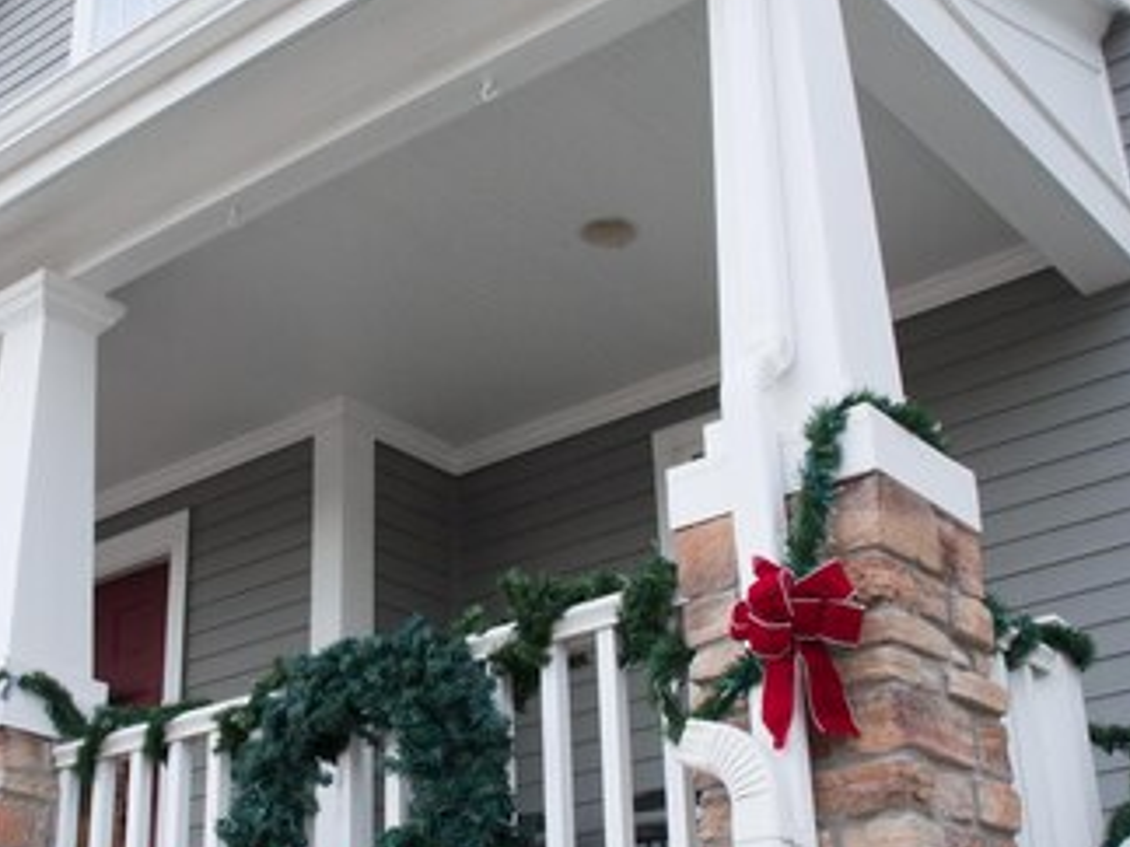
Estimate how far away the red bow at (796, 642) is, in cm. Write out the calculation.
Edges: (777, 561), (777, 748)
True size ≈ 29.6 cm
Size in the image = 748 - 561 = 187 px
Focal length ≈ 1760 px
Distance = focal length × true size / size in the image = 1760 × 29.6 / 187 = 278.6 cm
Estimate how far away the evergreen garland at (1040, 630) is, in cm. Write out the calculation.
Edges: (985, 606), (1096, 646)
True size ≈ 21.8 cm
Size in the image = √((1096 - 985)² + (646 - 606)²) = 118 px
Distance = focal length × true size / size in the image = 1760 × 21.8 / 118 = 325.2 cm
